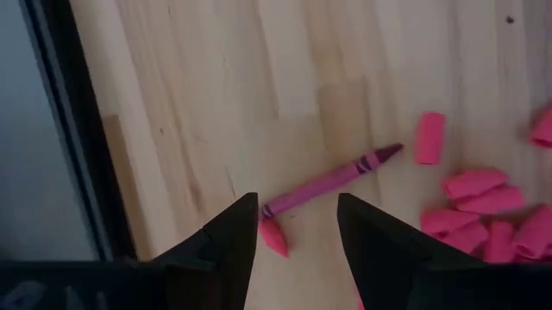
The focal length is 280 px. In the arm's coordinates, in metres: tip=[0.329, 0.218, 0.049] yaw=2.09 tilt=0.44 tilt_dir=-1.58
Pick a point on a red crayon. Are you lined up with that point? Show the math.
Red crayon: at (365, 164)
Where the gripper would land: (328, 182)
Gap right in the picture ~ 0.019 m
Gap up in the picture ~ 0.011 m
Picture right, in the arm's axes = (cos(yaw), sin(yaw)) = (cos(2.09), sin(2.09)) = (-0.496, 0.868)
Picture up, in the arm's axes = (-sin(yaw), cos(yaw)) = (-0.868, -0.496)
Move = gap right * picture right + gap up * picture up = 0.019 * (-0.496, 0.868) + 0.011 * (-0.868, -0.496) = (-0.019, 0.011) m
New position = tip + move = (0.329, 0.218) + (-0.019, 0.011) = (0.310, 0.229) m
Length of the move = sqrt((-0.019)**2 + 0.011**2) = 0.022 m
Lined up (within 0.02 m)? 0.022 >= 0.02, so no
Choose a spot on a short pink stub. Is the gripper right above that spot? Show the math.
Short pink stub: at (429, 138)
Where the gripper would land: (328, 182)
Gap right in the picture ~ 0.048 m
Gap up in the picture ~ 0.025 m
Picture right, in the arm's axes = (cos(yaw), sin(yaw)) = (cos(2.09), sin(2.09)) = (-0.496, 0.868)
Picture up, in the arm's axes = (-sin(yaw), cos(yaw)) = (-0.868, -0.496)
Move = gap right * picture right + gap up * picture up = 0.048 * (-0.496, 0.868) + 0.025 * (-0.868, -0.496) = (-0.046, 0.029) m
New position = tip + move = (0.329, 0.218) + (-0.046, 0.029) = (0.283, 0.247) m
Length of the move = sqrt((-0.046)**2 + 0.029**2) = 0.054 m
Lined up (within 0.02 m)? 0.054 >= 0.02, so no
